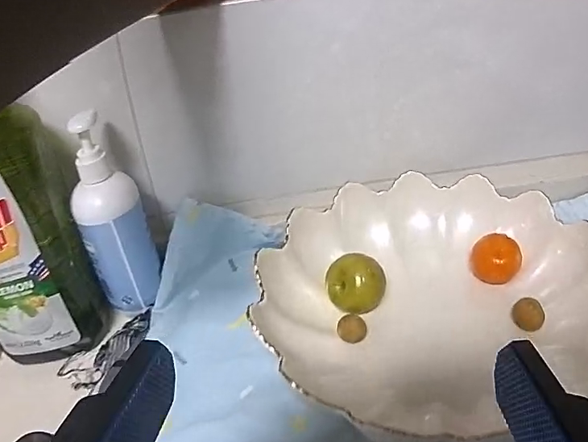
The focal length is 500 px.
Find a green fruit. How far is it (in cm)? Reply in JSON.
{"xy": [354, 281], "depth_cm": 37.9}
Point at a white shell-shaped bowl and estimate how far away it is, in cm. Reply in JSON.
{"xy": [582, 304], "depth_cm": 34.8}
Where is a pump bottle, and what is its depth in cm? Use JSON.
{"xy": [115, 223], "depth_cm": 36.2}
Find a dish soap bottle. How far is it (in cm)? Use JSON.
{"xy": [18, 248], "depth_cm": 31.1}
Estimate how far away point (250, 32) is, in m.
0.376
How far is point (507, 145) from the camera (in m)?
0.483
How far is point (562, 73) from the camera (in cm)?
44.9
